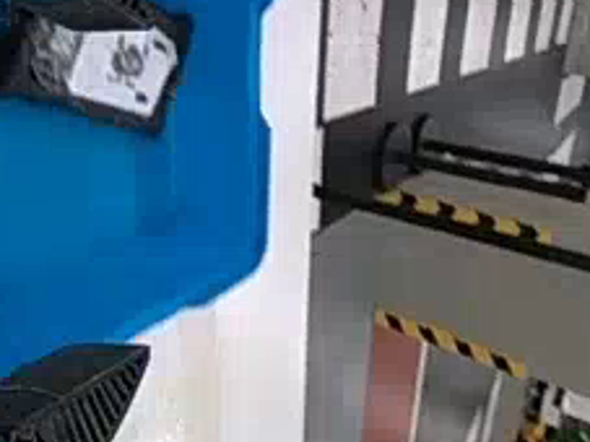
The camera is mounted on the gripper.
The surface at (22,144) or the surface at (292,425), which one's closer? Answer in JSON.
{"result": "surface at (22,144)"}
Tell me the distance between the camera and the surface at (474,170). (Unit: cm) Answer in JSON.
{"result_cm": 242.0}
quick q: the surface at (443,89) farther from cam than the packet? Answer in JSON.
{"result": true}
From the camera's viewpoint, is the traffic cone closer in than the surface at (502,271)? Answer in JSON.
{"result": null}
